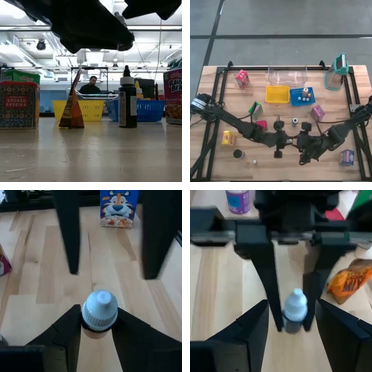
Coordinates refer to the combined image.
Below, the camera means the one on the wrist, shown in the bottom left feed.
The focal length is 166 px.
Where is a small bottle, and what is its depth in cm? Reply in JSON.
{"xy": [100, 307], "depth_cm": 7.8}
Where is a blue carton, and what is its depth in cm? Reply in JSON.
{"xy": [119, 208], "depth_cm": 33.6}
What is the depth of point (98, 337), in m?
0.098
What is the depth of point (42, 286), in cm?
26.9
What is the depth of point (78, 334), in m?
0.091
